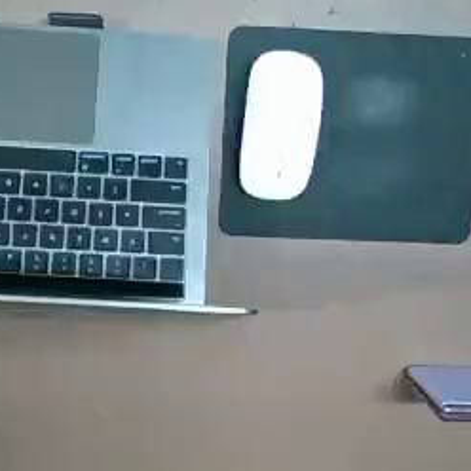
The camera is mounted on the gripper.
1. What's the span of the white mouse along its longest direction?
112 mm
2. what is distance of the white mouse to the camera
549 mm
3. Could you tell me whether the white mouse would fit into a gap 100 mm wide? True or false?
true
